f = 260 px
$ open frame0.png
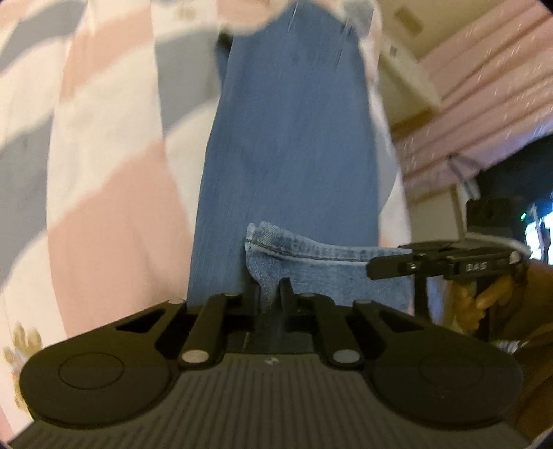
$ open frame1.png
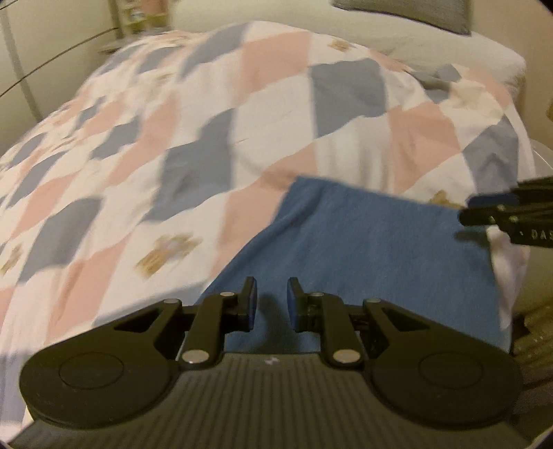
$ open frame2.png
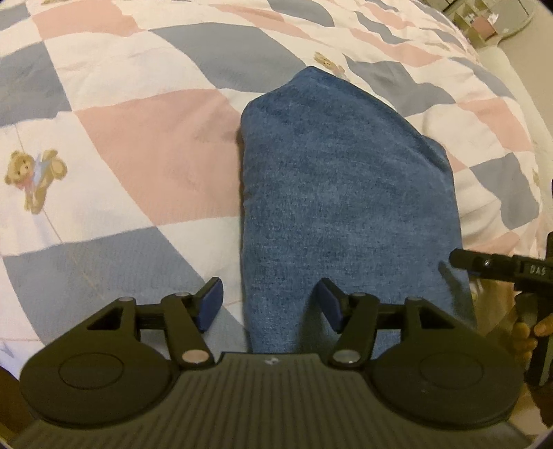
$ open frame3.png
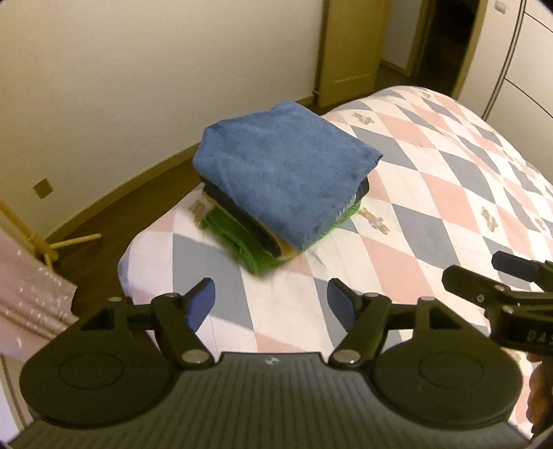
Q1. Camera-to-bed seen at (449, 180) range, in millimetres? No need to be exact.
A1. The bed seen at (449, 180) is at a depth of 558 mm.

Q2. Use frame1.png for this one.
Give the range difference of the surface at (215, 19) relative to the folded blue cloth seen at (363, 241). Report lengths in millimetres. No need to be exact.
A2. Measured from the camera, the surface at (215, 19) sits behind the folded blue cloth seen at (363, 241) by 540 mm.

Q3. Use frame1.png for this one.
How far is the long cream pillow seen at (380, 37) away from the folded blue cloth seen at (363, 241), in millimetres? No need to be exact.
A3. In the real scene, the long cream pillow seen at (380, 37) and the folded blue cloth seen at (363, 241) are separated by 645 mm, point to point.

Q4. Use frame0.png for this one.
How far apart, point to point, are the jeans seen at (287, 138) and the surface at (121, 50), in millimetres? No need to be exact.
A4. Taking depth into account, the jeans seen at (287, 138) and the surface at (121, 50) are 225 mm apart.

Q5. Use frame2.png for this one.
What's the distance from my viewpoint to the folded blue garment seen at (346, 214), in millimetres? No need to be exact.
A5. The folded blue garment seen at (346, 214) has a depth from the camera of 178 mm.

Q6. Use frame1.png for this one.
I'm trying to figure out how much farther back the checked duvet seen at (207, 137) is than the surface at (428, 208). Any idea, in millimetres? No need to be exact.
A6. Measured from the camera, the checked duvet seen at (207, 137) sits behind the surface at (428, 208) by 108 mm.

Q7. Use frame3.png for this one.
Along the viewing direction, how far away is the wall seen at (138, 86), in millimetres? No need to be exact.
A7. The photo places the wall seen at (138, 86) at a depth of 983 mm.

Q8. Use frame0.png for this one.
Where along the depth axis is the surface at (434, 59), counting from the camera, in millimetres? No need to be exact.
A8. The estimated depth of the surface at (434, 59) from the camera is 909 mm.

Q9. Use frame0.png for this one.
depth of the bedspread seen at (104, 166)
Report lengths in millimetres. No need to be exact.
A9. The bedspread seen at (104, 166) lies at roughly 177 mm from the camera.

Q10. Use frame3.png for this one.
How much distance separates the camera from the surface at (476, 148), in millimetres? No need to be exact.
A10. Judging by eye, the surface at (476, 148) is 701 mm from the camera.

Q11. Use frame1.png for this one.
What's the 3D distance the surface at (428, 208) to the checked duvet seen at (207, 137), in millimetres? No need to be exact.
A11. The estimated distance from the checked duvet seen at (207, 137) to the surface at (428, 208) is 303 mm.

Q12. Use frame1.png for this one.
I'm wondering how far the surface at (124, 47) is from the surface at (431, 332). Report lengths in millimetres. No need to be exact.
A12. A straight line from the surface at (431, 332) to the surface at (124, 47) would be 1095 mm long.

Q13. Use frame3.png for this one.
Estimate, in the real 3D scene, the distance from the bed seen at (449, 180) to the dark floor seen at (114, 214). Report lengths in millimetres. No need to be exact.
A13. As the crow flies, the bed seen at (449, 180) to the dark floor seen at (114, 214) is 1506 mm.

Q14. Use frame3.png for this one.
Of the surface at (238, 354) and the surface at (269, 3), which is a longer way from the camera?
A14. Ranking the surface at (238, 354) and the surface at (269, 3) by depth, the farther comes out as the surface at (269, 3).

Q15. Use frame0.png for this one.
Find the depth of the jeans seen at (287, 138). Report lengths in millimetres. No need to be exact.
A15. The jeans seen at (287, 138) lie at roughly 264 mm from the camera.

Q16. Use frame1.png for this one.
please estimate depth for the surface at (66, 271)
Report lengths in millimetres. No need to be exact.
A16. The camera's distance to the surface at (66, 271) comes out to 276 mm.

